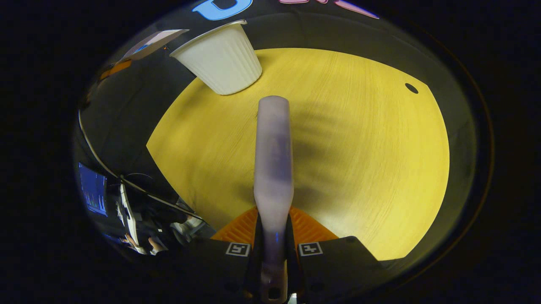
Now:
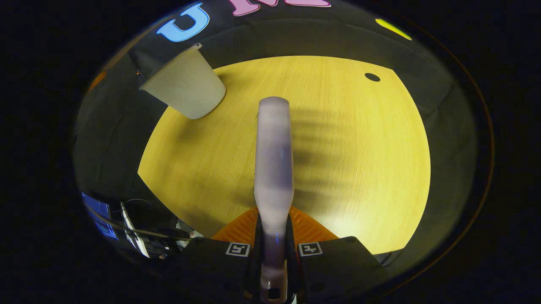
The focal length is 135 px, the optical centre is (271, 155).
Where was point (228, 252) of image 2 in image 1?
on the gripper
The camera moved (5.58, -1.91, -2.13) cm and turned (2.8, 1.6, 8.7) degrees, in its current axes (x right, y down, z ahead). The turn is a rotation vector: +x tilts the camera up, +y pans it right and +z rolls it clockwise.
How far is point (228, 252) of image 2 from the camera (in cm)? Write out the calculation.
Same point in image 1: it moves with the camera, so can't triangulate
Estimated depth ≈ 5.7 cm
